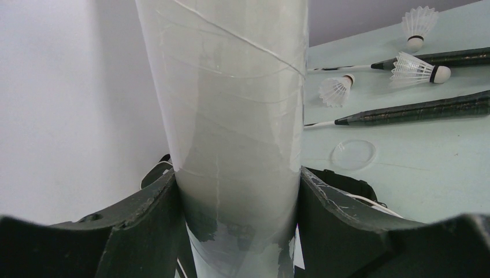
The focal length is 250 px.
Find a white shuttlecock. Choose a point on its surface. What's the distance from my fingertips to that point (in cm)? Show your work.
Where the fingertips would meet: at (242, 169), depth ~ 14.9 cm
White shuttlecock: at (419, 20), depth ~ 48.1 cm
Forward = object depth - fingertip depth = 48.1 - 14.9 = 33.2 cm
Right of the fingertips ~ 34.0 cm
Down from the fingertips ~ -25.0 cm
Distance = sqrt(forward**2 + right**2 + down**2) = sqrt(33.2**2 + 34.0**2 + (-25.0)**2) = 53.7 cm
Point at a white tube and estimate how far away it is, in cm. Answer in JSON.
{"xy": [227, 46], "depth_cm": 7.3}
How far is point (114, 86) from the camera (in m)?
0.641
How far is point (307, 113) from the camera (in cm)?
53.9
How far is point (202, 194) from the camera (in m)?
0.103
